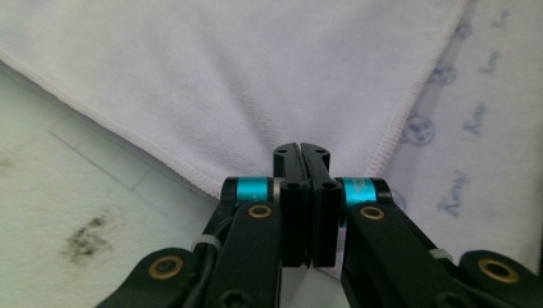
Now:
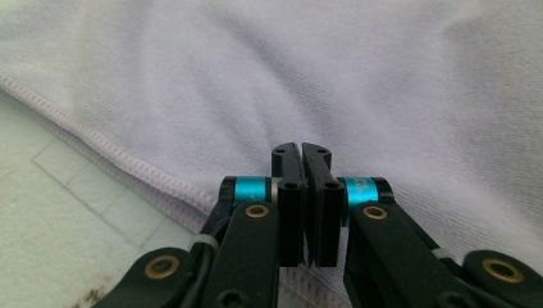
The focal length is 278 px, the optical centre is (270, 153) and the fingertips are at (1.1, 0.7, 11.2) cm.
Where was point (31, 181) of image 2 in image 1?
[48, 145]
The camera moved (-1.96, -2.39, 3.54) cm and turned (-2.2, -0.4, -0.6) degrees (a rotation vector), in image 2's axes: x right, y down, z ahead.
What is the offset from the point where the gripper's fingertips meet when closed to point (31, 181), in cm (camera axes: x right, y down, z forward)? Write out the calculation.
Match in image 1: (48, 145)
Lens distortion: small
With the camera's turn undone = (48, 145) rotated by (2.2, 0.4, 0.6) degrees = (51, 132)
Disparity in y = 132 - 181 = -49 px
Pixels from centre = 132 - 153 = -21 px
Depth = (focal length * move down - pixels from centre * move ahead) / disparity = (278 * (-2.39) - (-21) * 3.54) / (-49) = (-664.42 - (-74.34)) / (-49) = -590.08 / (-49) = 12.0 cm
Right of the camera = (x - centre x) * depth / focal length = (31 - 270) * 12.0 / 278 = -10.3 cm
Down from the camera = (y - centre y) * depth / focal length = (181 - 153) * 12.0 / 278 = 1.2 cm
From the fingertips = (right, down, depth) - fingertips = (-10.3, 1.2, 12.0) - (1.1, 0.7, 11.2) = (-11.4, 0.5, 0.8) cm
Between the fingers? no
